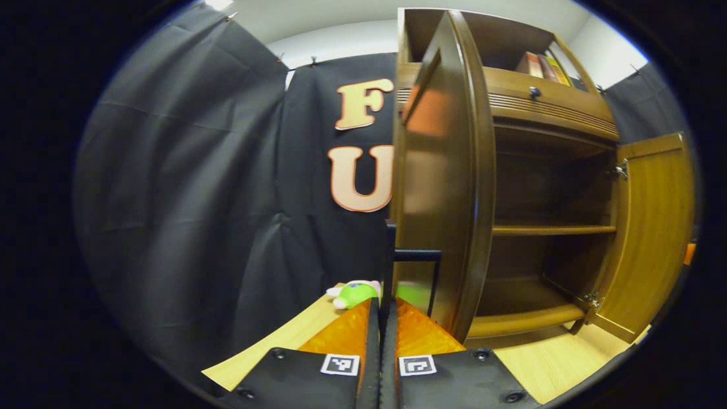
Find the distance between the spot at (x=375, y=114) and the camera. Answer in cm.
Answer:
86.3 centimetres
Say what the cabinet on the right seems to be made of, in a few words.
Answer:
Brown wood
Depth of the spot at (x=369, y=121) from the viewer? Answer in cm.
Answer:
86.6 centimetres
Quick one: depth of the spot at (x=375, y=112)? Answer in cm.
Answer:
86.3 centimetres
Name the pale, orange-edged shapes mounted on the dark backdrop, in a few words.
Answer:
Large decorative letters
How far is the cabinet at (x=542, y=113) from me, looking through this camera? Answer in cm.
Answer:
27.0 centimetres
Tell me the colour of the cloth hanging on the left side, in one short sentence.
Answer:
The hanging cloth is black.
